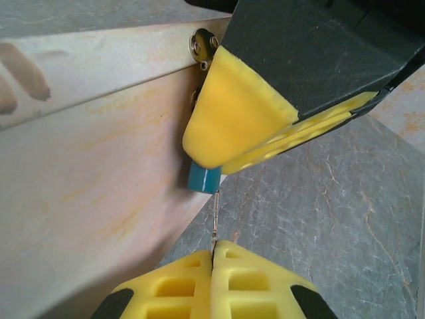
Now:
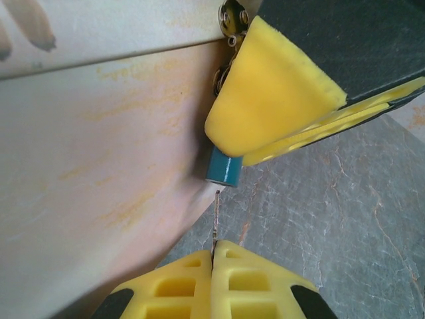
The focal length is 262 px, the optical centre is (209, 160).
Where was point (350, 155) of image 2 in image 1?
[341, 163]
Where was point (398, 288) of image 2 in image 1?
[389, 292]
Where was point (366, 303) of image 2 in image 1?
[356, 308]
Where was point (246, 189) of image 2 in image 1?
[236, 198]
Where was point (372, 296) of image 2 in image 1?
[363, 301]
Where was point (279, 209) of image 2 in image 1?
[269, 217]
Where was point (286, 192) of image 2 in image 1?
[276, 200]
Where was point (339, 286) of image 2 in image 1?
[329, 291]
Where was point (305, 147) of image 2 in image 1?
[295, 156]
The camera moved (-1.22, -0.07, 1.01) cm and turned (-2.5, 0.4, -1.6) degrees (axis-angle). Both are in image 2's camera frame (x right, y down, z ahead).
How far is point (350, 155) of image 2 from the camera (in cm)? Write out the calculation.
Match in image 1: (341, 163)
Lens distortion: small
Without the rotation = (341, 163) rotated by (2.5, -0.4, 1.6) degrees = (339, 155)
Disparity in x = 339 - 350 = -11 px
Pixels from centre = 339 - 209 = 130 px
Depth = (focal length · move right - pixels from centre · move ahead) / disparity = (262 · (-1.22) - 130 · 1.01) / (-11) = (-319.64 - 131.3) / (-11) = -450.94 / (-11) = 41.0 cm
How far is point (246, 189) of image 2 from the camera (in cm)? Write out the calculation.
Match in image 1: (236, 198)
Lens distortion: small
Without the rotation = (236, 198) rotated by (2.5, -0.4, 1.6) degrees = (233, 187)
Disparity in x = 233 - 246 = -13 px
Pixels from centre = 233 - 209 = 24 px
Depth = (focal length · move right - pixels from centre · move ahead) / disparity = (262 · (-1.22) - 24 · 1.01) / (-13) = (-319.64 - 24.24) / (-13) = -343.88 / (-13) = 26.5 cm
